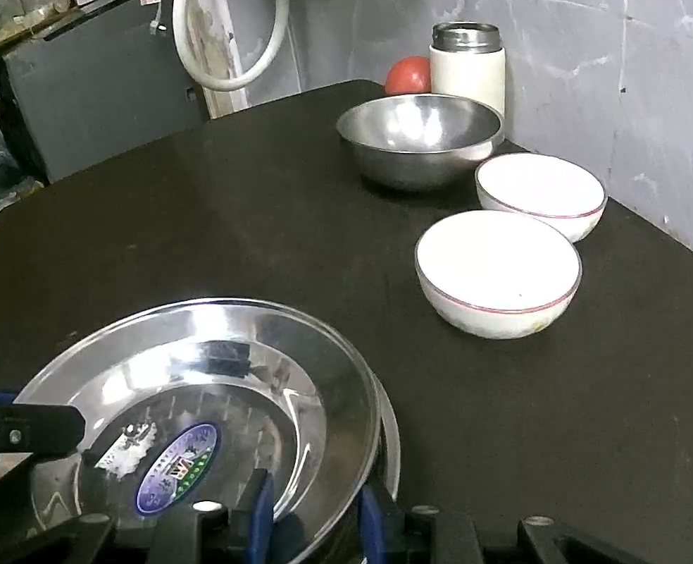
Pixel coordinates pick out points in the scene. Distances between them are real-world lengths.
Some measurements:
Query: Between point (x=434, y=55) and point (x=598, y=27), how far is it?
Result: 14.8 cm
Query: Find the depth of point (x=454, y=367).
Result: 26.1 cm
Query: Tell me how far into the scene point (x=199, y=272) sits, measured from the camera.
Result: 35.3 cm
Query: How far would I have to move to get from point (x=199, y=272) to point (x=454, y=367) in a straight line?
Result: 18.9 cm
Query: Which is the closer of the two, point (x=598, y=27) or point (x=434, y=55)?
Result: point (x=598, y=27)
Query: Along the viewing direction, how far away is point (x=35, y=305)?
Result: 35.3 cm
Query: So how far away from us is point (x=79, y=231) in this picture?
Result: 43.2 cm
